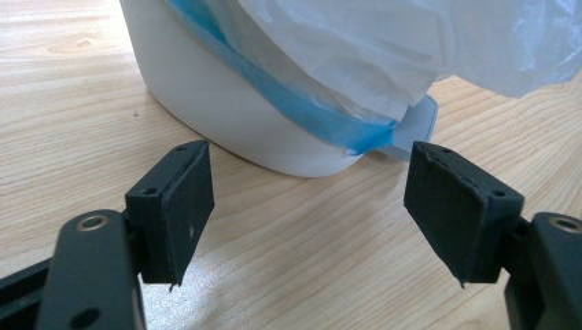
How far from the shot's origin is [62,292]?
0.05m

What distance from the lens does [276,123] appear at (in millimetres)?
152

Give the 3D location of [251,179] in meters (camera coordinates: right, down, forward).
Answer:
(-0.025, 0.009, 0.187)

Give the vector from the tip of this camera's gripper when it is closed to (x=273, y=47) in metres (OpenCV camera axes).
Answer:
(-0.011, -0.040, 0.004)

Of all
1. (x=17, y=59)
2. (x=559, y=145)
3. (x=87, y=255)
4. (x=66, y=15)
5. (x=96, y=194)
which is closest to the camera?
(x=87, y=255)

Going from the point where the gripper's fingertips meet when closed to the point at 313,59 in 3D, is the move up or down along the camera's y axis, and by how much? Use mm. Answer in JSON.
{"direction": "up", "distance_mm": 30}

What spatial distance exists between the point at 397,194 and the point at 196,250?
132 millimetres

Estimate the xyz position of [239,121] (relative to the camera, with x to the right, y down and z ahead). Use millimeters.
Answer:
(-28, -24, 164)

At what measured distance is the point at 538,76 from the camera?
82 mm

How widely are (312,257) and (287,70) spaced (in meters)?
0.10

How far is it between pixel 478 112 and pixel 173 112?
0.27 meters

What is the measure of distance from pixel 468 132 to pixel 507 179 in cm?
5.0

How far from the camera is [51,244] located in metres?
0.14

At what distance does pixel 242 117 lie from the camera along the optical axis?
0.16 meters

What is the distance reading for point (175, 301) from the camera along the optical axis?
0.456 ft

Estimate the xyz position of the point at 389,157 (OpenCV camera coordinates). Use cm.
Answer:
(7.3, -0.6, 22.1)

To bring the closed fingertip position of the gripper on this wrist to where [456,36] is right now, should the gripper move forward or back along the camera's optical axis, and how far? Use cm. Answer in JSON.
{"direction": "back", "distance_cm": 2.8}

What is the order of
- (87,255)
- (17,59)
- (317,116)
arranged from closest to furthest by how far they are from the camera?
(87,255)
(317,116)
(17,59)

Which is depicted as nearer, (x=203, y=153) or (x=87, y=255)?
(x=87, y=255)

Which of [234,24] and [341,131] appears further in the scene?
[341,131]

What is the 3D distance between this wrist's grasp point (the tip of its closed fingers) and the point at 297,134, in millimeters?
49

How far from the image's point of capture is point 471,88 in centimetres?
30.2

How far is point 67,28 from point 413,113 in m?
0.28

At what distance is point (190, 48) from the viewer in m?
0.14

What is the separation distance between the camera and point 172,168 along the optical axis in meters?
0.09

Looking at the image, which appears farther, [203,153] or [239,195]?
[239,195]

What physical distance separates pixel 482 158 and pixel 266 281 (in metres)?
0.20
